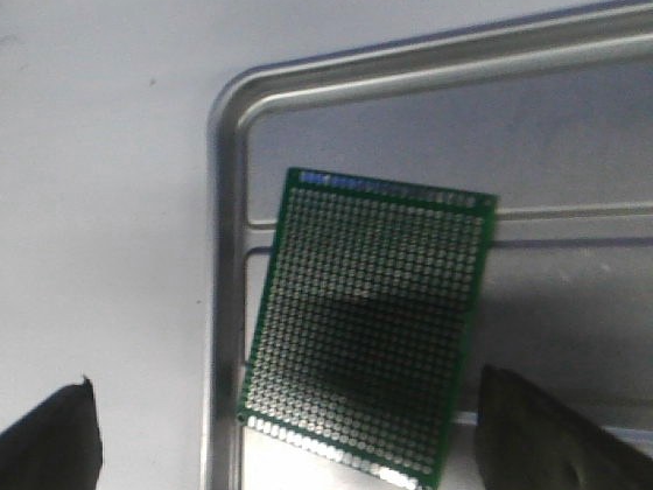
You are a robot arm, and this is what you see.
Query: Determine the displacement, expressed in the gripper frame, that brings the fingertips to the shallow ridged metal tray at (227, 289).
Result: left 0.019 meters, up 0.000 meters, forward 0.067 meters
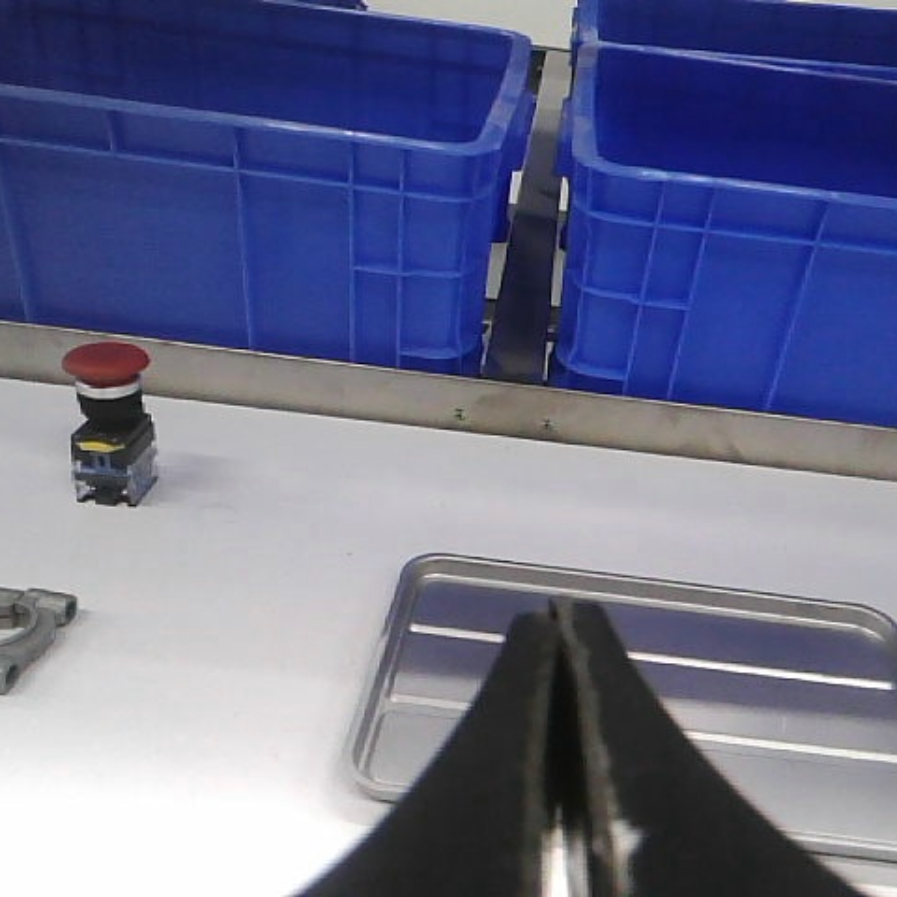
Query: Determine the displacement, expressed in the gripper frame, that brings the fingertips to the silver tray at (845, 720).
Result: right 0.122 meters, down 0.180 meters, forward 0.223 meters
